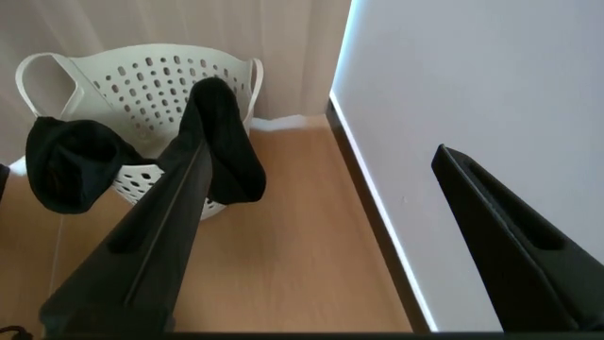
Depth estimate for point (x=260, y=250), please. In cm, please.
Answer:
82.8 cm
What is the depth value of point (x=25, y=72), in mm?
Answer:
567 mm
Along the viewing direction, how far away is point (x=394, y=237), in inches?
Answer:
30.2 in
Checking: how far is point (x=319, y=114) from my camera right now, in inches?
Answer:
42.1 in
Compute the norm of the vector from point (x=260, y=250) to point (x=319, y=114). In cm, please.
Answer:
50.1 cm
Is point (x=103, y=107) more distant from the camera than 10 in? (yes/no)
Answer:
Yes
